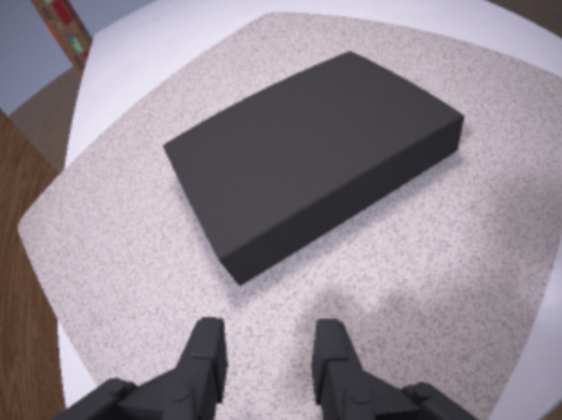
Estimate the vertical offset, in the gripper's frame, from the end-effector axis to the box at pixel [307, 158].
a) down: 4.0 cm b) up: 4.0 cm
b) up: 4.0 cm
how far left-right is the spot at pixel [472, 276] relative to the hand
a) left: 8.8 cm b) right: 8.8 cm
b) right: 8.8 cm
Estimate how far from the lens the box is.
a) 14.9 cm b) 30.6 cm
a) 14.9 cm
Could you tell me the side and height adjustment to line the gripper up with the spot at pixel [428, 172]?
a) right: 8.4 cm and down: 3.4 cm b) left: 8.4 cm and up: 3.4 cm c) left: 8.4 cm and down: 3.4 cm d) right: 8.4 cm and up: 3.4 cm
d) right: 8.4 cm and up: 3.4 cm
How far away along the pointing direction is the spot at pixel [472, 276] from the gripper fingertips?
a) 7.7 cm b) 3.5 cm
b) 3.5 cm
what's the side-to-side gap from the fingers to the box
Right: 1.7 cm
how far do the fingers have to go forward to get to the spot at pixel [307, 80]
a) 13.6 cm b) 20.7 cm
a) 13.6 cm
